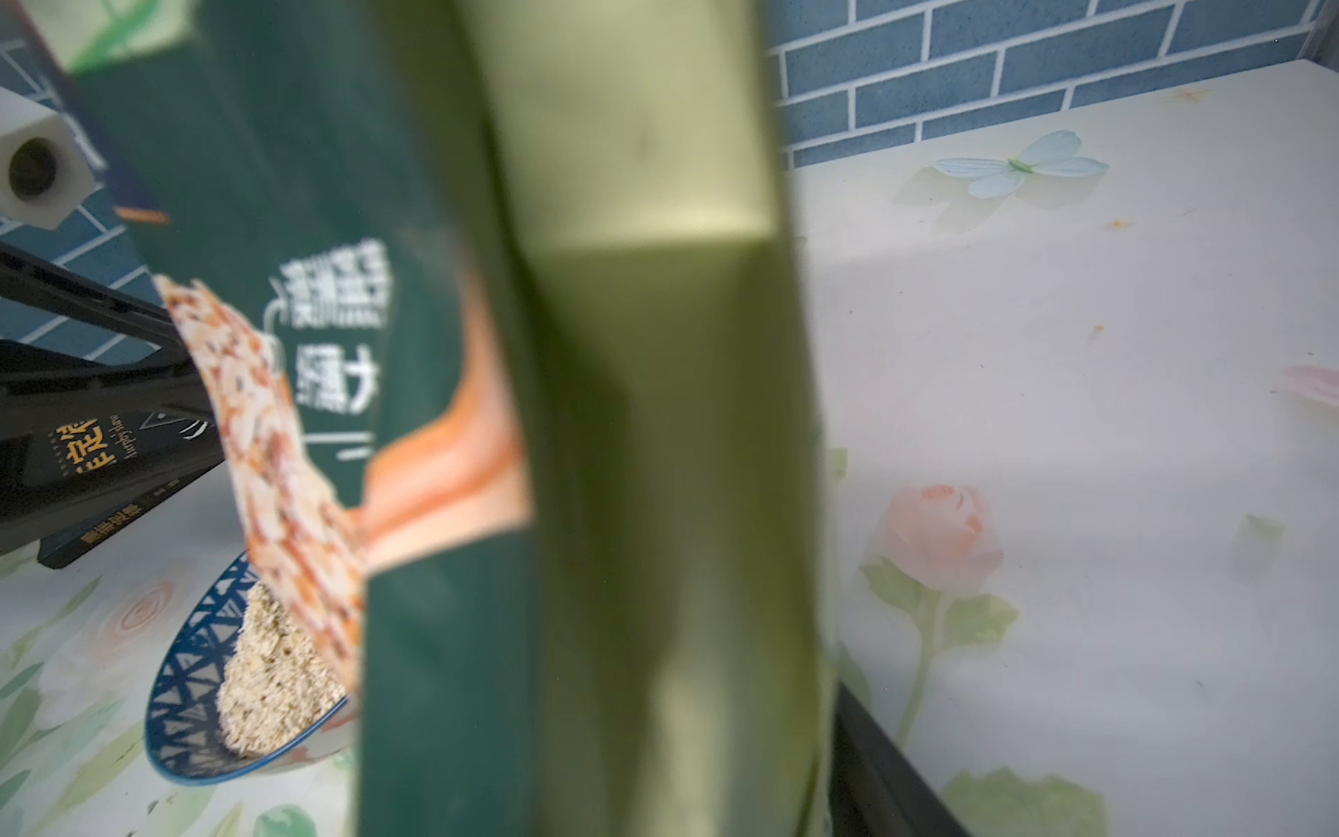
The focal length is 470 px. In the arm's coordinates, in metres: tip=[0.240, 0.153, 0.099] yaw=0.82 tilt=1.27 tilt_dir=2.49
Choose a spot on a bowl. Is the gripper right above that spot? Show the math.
Bowl: pixel (183, 734)
Spot straight below the gripper: (757, 799)
Gap right in the image ≈ -0.198 m
Gap up in the image ≈ 0.015 m
Image right, in the arm's axes = (cos(yaw), sin(yaw)) = (cos(0.82), sin(0.82)) = (0.682, 0.731)
Image up, in the arm's axes = (-sin(yaw), cos(yaw)) = (-0.731, 0.682)
Move = gap right × image right + gap up × image up = -0.198 × (0.682, 0.731) + 0.015 × (-0.731, 0.682) = (-0.146, -0.135) m
Target = tip + move = (0.240, 0.153) + (-0.146, -0.135) = (0.094, 0.018) m
Length of the move = √((-0.146)² + (-0.135)²) = 0.199 m
Lined up (within 0.02 m)? 0.199 ≥ 0.02, so no
